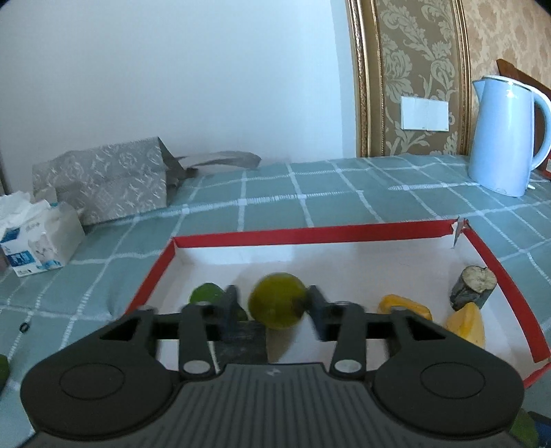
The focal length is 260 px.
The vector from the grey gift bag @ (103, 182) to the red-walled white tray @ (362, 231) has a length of 0.401 meters.
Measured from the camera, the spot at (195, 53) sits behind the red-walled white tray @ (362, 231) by 0.274 meters.
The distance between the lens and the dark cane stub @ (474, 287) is 0.153 meters.
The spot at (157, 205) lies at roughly 0.383 meters from the camera.
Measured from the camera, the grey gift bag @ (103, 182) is 0.361 meters away.
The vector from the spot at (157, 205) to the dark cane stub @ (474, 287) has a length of 0.421 meters.
